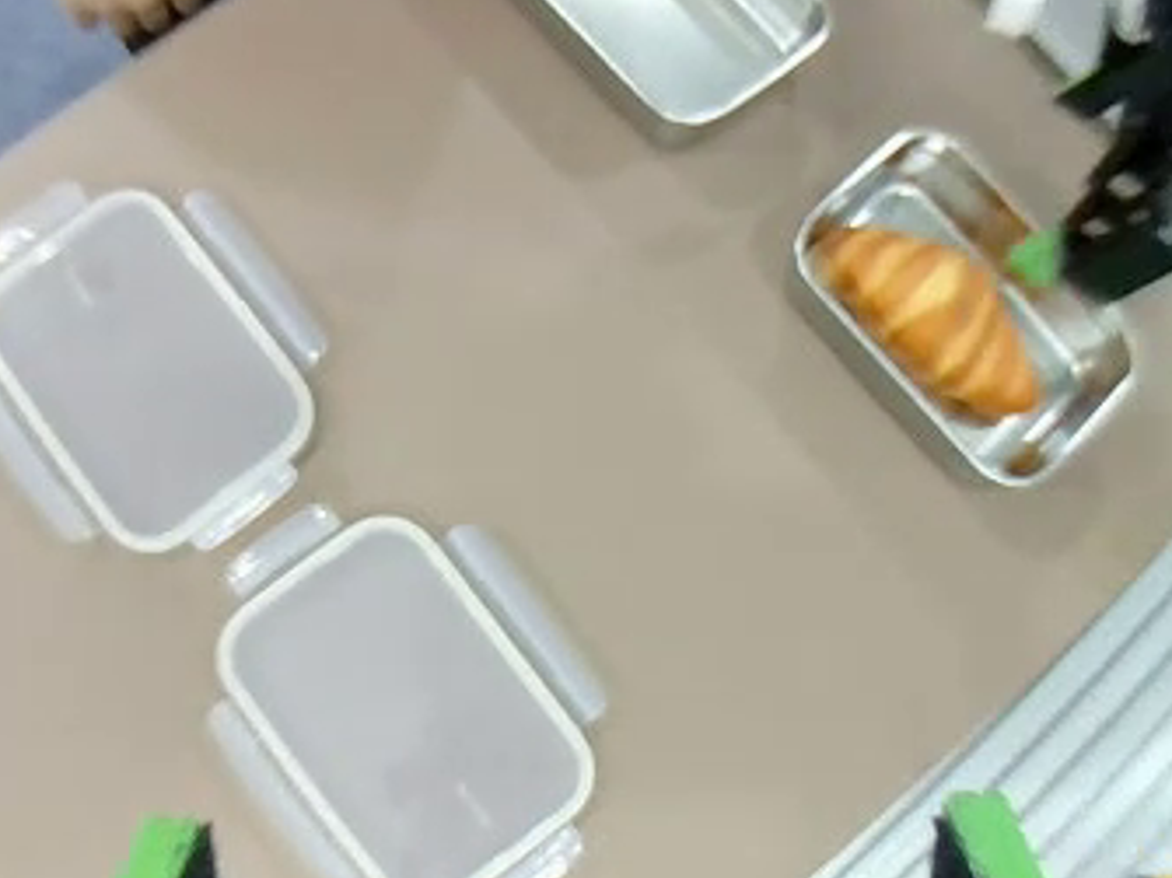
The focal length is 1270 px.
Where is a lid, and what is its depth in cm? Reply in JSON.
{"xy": [138, 365], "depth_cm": 64.8}
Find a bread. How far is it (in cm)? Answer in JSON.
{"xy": [921, 295], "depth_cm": 65.4}
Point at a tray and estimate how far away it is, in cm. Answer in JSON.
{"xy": [683, 5], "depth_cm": 72.1}
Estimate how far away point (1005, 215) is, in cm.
66.9
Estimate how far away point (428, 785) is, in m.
0.628
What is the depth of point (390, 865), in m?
0.620
